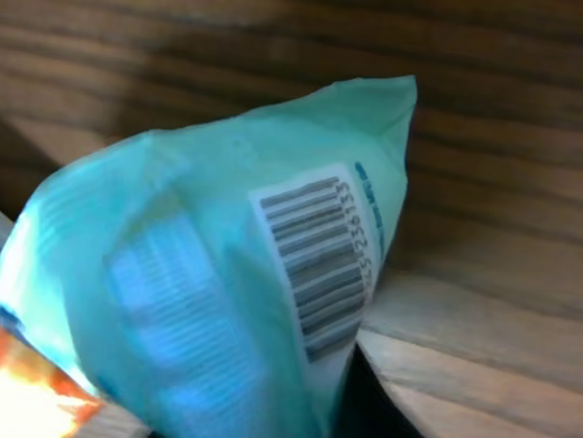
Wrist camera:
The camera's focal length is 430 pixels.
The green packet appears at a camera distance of 2.1 inches.
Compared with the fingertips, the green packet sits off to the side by 0.4 inches to the left.
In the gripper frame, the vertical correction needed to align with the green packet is 1.6 inches up.
